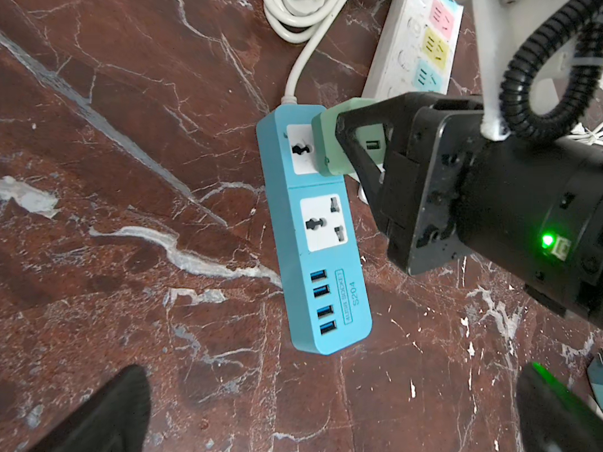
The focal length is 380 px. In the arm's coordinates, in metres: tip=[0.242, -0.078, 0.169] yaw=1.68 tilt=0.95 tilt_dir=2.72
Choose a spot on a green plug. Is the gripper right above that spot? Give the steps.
Green plug: pixel (333, 164)
Where the gripper would land: (168, 340)
Offset right in the picture ≈ 0.084 m
Offset up in the picture ≈ 0.102 m
Picture right, in the arm's axes = (cos(yaw), sin(yaw)) = (cos(1.68), sin(1.68)) = (-0.109, 0.994)
Picture up, in the arm's axes = (-sin(yaw), cos(yaw)) = (-0.994, -0.109)
Move = offset right × picture right + offset up × picture up = 0.084 × (-0.109, 0.994) + 0.102 × (-0.994, -0.109) = (-0.111, 0.072) m
Goal = tip + move = (0.242, -0.078) + (-0.111, 0.072) = (0.131, -0.006) m
Length of the move = √((-0.111)² + 0.072²) = 0.132 m
Lined up (within 0.02 m)? 0.132 ≥ 0.02, so no
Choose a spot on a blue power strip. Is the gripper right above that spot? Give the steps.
Blue power strip: pixel (329, 314)
Where the gripper would land: (168, 340)
Offset right in the picture ≈ 0.092 m
Offset up in the picture ≈ 0.012 m
Picture right, in the arm's axes = (cos(yaw), sin(yaw)) = (cos(1.68), sin(1.68)) = (-0.109, 0.994)
Picture up, in the arm's axes = (-sin(yaw), cos(yaw)) = (-0.994, -0.109)
Move = offset right × picture right + offset up × picture up = 0.092 × (-0.109, 0.994) + 0.012 × (-0.994, -0.109) = (-0.022, 0.090) m
Goal = tip + move = (0.242, -0.078) + (-0.022, 0.090) = (0.220, 0.012) m
Length of the move = √((-0.022)² + 0.090²) = 0.093 m
Lined up (within 0.02 m)? 0.093 ≥ 0.02, so no
